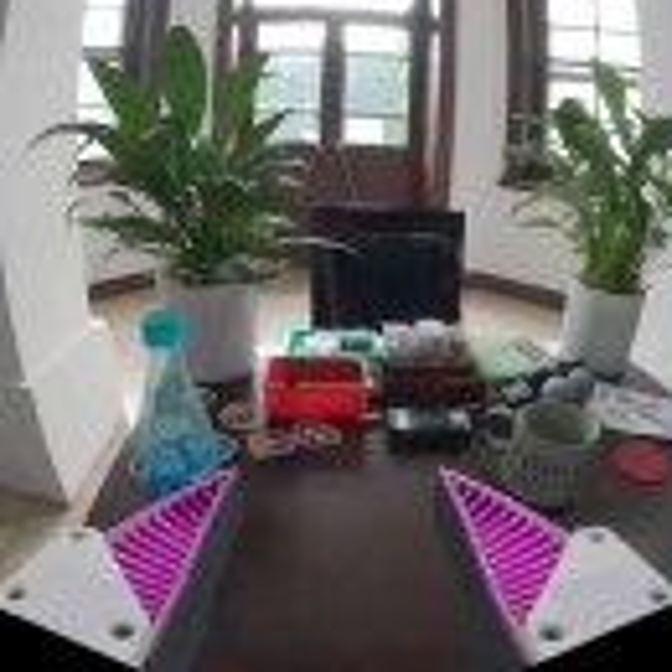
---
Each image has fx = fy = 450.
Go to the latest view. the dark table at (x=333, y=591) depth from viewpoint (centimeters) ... 35.1
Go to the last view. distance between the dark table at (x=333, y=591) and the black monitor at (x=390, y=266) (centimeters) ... 89.1
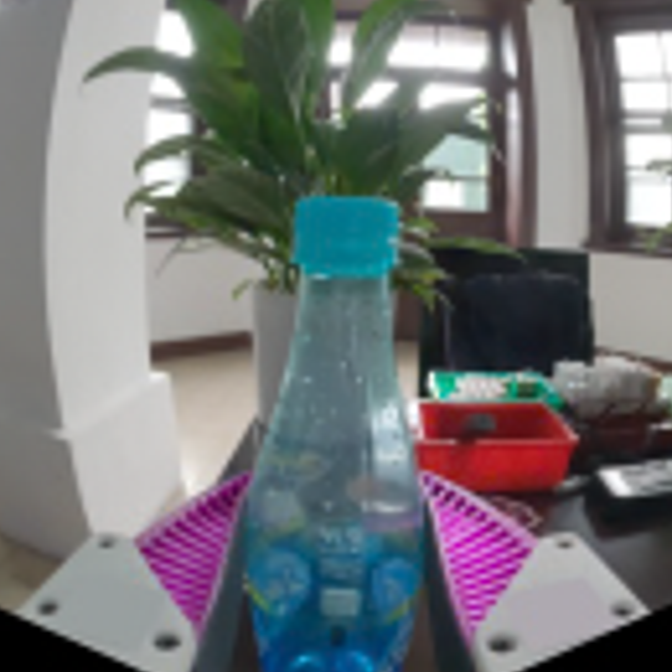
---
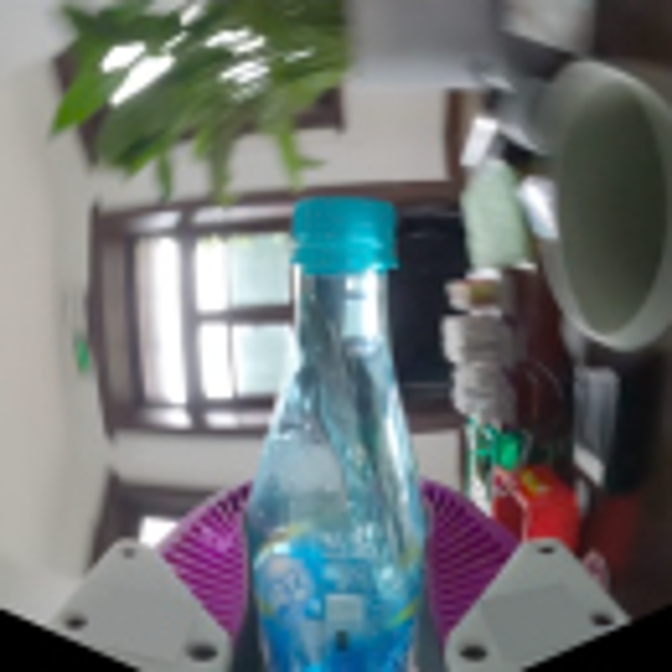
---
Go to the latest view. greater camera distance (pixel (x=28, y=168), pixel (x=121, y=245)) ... pixel (x=121, y=245)
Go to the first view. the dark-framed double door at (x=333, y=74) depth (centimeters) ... 329.6
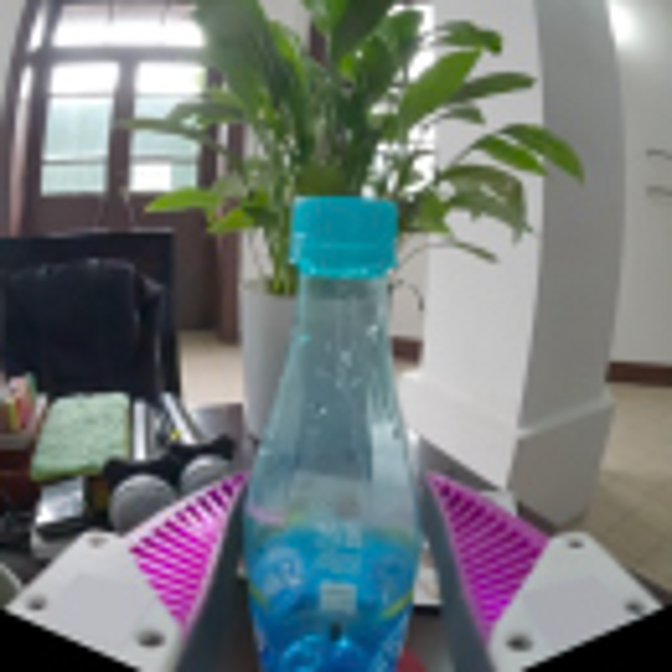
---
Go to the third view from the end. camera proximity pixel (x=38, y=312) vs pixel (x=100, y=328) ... pixel (x=38, y=312)
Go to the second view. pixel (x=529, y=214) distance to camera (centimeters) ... 304.7
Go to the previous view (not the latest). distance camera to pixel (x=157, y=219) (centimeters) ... 336.9
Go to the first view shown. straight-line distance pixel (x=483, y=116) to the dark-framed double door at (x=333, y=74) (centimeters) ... 128.3
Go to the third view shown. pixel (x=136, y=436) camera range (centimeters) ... 347.2
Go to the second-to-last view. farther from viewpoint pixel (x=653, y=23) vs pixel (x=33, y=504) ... pixel (x=33, y=504)
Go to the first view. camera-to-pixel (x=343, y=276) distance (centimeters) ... 115.1
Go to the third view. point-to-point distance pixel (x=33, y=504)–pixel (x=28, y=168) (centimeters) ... 250.8
